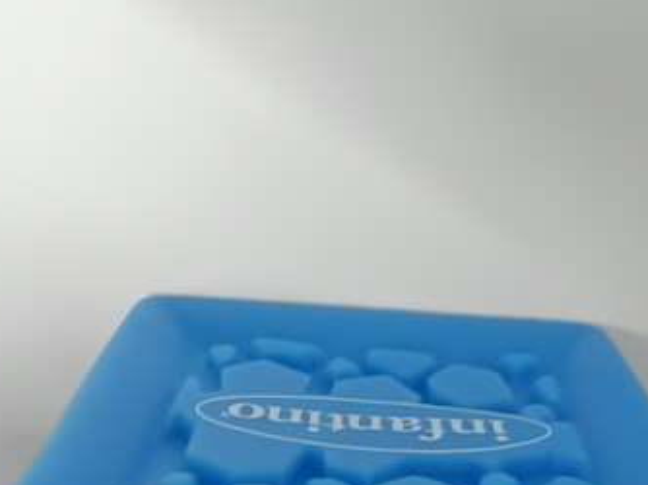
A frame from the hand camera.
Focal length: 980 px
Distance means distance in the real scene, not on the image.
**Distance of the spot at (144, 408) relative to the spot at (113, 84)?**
3.8 centimetres

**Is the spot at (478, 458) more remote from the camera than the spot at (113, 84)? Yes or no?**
No.

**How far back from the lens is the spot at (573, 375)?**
That's 10.0 centimetres.

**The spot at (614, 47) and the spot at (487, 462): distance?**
Straight line: 4.9 centimetres.

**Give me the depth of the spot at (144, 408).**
That's 8.8 centimetres.

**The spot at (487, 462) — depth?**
I'd estimate 8.1 centimetres.

